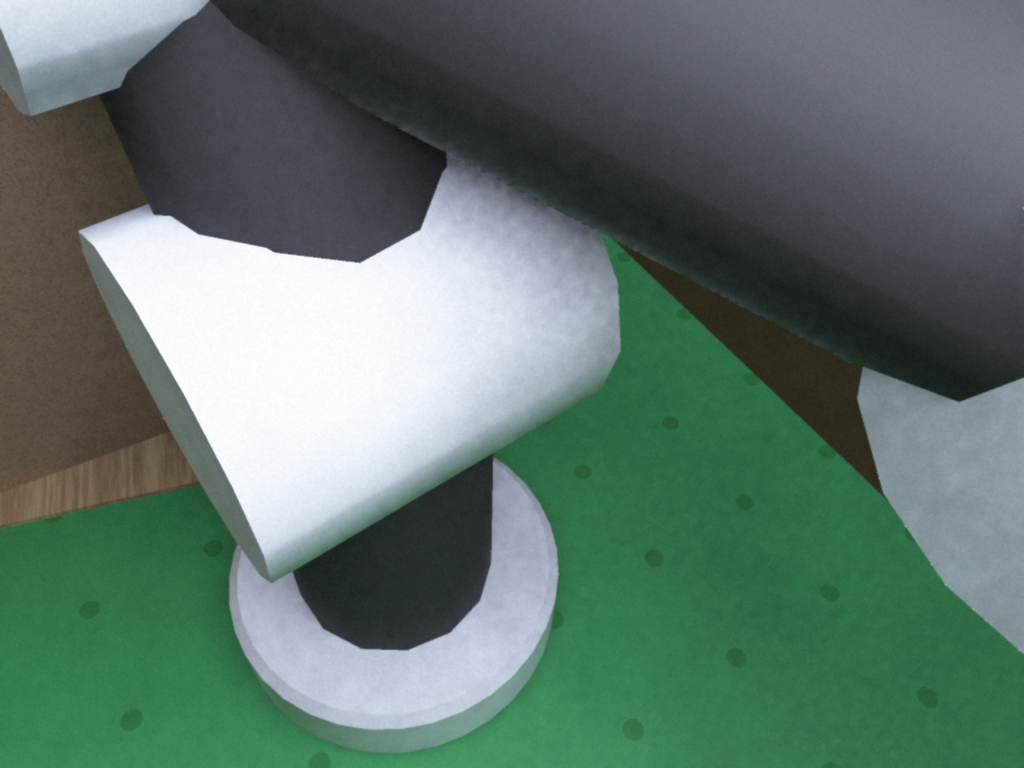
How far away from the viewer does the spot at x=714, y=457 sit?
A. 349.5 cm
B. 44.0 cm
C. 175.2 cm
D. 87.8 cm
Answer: B.
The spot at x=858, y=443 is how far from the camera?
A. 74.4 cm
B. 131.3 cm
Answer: B.
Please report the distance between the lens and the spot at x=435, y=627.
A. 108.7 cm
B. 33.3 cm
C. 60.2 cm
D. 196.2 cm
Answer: B.
